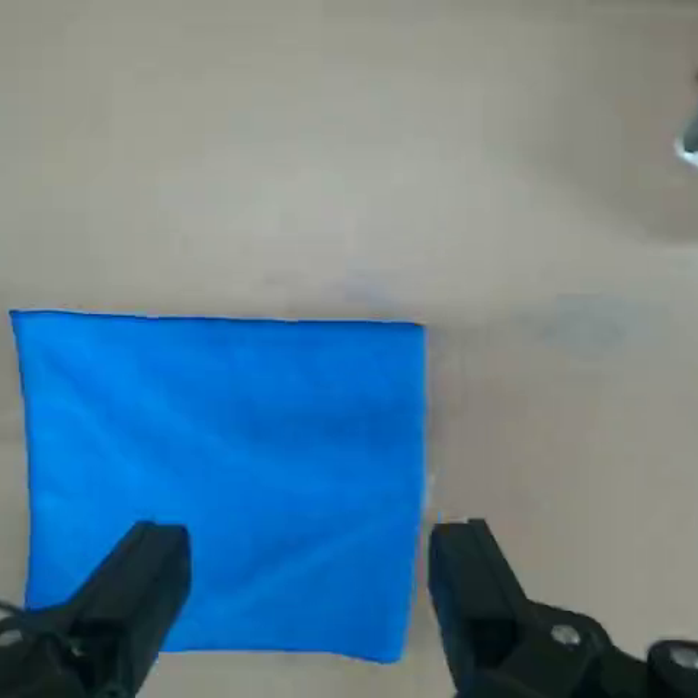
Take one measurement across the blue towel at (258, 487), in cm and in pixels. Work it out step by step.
Physical size ≈ 38.4 cm
Endpoints: (30, 480), (422, 493)
Apparent size = √((422 − 30)² + (493 − 480)²) = 392 px
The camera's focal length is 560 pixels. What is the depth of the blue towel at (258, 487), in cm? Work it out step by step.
Distance = focal length × physical size / apparent size = 560 × 38.4 / 392 = 54.9 cm
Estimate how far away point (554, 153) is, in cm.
50.6
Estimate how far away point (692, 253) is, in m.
0.53
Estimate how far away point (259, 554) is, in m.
0.56
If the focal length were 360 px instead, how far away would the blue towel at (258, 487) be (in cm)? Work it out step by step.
Distance = focal length × physical size / apparent size = 360 × 38.4 / 392 = 35.3 cm
